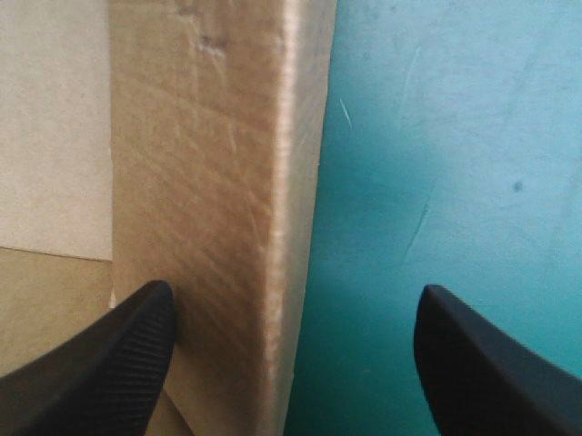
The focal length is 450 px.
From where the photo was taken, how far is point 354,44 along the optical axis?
0.570 feet

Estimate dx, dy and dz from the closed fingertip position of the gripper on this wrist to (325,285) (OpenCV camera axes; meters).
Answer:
(0.014, 0.007, 0.076)

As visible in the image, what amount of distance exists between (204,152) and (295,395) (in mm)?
151

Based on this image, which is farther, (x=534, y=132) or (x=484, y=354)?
(x=534, y=132)

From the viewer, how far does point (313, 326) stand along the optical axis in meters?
0.204

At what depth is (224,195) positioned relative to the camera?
10.3 centimetres

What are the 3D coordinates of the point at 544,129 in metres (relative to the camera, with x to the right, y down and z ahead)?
(0.097, -0.026, 0.173)

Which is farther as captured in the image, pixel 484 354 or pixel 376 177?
pixel 376 177

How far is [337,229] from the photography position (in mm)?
191

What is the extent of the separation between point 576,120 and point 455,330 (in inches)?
4.68

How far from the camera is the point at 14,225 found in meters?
0.208

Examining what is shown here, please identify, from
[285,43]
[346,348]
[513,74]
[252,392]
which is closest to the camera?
[285,43]

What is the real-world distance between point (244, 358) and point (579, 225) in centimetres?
14.8

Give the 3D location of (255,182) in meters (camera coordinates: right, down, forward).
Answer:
(-0.007, -0.003, 0.094)

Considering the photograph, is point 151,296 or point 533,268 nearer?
point 151,296

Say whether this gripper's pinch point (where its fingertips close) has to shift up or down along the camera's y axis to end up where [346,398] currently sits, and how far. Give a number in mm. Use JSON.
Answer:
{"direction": "down", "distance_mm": 62}

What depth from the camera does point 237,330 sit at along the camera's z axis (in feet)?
0.347

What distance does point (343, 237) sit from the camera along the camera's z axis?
7.54 inches

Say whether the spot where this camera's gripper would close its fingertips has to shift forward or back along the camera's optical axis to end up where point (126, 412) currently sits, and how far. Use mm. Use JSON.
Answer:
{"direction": "back", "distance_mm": 30}

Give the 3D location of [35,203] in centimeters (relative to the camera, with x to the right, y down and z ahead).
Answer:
(-11.4, 0.3, 20.4)

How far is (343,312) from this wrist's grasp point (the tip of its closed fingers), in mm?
83

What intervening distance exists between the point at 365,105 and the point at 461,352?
109 millimetres

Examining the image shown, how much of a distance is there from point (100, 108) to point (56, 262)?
7.4cm

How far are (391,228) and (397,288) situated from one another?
0.089 feet

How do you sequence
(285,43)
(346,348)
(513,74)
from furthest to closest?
1. (346,348)
2. (513,74)
3. (285,43)

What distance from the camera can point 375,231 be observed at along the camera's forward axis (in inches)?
7.46

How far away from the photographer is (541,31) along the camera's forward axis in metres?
0.166
